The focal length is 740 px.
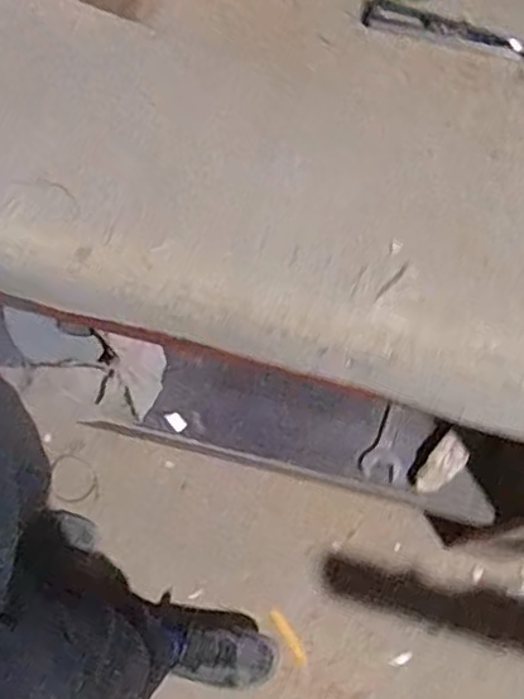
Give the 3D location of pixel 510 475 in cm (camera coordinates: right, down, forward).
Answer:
(39.4, 19.9, 115.1)

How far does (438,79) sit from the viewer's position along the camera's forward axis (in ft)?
2.18

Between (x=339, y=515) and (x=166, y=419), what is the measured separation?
468 millimetres

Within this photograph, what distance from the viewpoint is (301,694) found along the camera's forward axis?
1.35 metres

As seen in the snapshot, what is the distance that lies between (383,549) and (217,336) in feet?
3.11

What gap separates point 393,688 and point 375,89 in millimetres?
1181

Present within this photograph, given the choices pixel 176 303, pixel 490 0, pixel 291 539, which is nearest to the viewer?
pixel 176 303

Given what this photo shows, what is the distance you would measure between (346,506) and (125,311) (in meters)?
0.93

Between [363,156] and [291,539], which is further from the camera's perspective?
[291,539]

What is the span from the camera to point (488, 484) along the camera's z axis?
1.18 metres

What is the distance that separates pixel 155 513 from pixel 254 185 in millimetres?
970

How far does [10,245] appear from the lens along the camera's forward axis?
1.924 feet

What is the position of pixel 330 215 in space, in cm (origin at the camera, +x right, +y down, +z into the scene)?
(5.8, -11.3, 61.9)

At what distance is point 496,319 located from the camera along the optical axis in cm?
59.2

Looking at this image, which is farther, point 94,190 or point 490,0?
point 490,0

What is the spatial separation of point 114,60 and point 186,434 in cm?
64.8

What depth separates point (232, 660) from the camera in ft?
4.15

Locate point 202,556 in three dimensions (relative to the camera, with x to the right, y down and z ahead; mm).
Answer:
(-113, 404, 1447)

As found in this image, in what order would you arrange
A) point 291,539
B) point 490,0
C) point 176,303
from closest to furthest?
point 176,303 → point 490,0 → point 291,539

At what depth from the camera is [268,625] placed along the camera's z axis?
140.1 cm

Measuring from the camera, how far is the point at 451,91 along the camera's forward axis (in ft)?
2.17

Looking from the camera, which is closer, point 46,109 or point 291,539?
point 46,109

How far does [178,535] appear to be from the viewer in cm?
145.3
